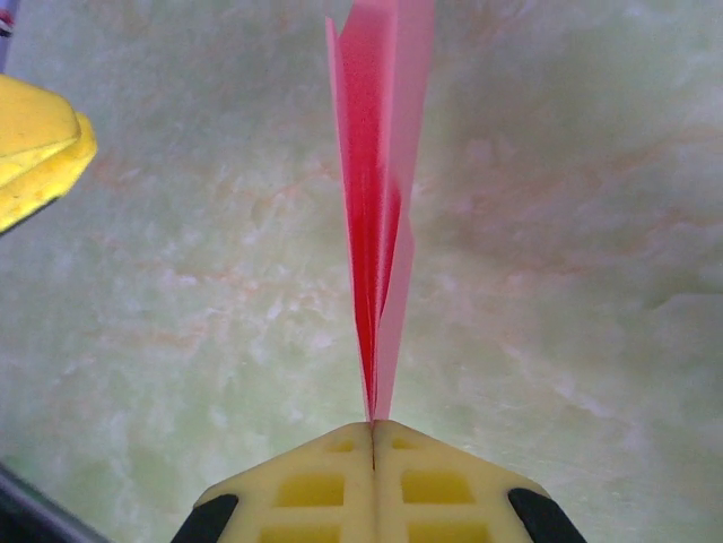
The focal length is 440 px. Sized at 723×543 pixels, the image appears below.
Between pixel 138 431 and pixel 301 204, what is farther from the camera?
pixel 138 431

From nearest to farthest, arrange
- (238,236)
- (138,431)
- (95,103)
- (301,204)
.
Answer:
(301,204)
(238,236)
(138,431)
(95,103)

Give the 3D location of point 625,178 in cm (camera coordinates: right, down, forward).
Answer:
(11.1, -4.0, 18.6)

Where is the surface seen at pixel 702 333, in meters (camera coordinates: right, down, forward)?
(0.128, 0.023, 0.165)

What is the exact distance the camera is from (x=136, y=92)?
0.377m

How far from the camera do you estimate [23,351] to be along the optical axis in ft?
1.334

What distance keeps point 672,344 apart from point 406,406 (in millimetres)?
117

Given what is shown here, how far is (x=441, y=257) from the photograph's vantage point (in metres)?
0.220

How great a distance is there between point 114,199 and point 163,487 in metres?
0.232

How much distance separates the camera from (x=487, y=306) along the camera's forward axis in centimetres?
20.6

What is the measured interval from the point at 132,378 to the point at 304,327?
16.0cm

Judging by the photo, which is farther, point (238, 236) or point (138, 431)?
point (138, 431)

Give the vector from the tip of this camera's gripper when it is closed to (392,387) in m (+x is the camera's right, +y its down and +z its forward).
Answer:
(0.012, 0.022, 0.129)

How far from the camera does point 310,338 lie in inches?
9.91

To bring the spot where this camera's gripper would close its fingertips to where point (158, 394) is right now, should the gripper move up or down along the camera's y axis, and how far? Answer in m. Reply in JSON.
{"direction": "down", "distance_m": 0.049}

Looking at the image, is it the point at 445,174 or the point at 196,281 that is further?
the point at 196,281

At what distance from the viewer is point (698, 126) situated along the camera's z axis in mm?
175

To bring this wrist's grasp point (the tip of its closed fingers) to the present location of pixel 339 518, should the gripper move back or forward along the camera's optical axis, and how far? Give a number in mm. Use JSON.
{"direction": "back", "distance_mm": 34}

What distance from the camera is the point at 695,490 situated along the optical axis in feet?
0.524

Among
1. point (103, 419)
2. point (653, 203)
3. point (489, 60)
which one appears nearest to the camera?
point (653, 203)

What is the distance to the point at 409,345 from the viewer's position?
0.222 metres

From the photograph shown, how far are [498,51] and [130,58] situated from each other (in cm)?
33.3

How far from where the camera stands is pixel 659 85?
0.184m

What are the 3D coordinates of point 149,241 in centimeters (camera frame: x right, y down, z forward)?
(-16.6, -2.4, 33.7)

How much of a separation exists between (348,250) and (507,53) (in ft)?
0.426

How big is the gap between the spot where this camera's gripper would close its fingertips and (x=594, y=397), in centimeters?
12.8

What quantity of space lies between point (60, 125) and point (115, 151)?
0.857 feet
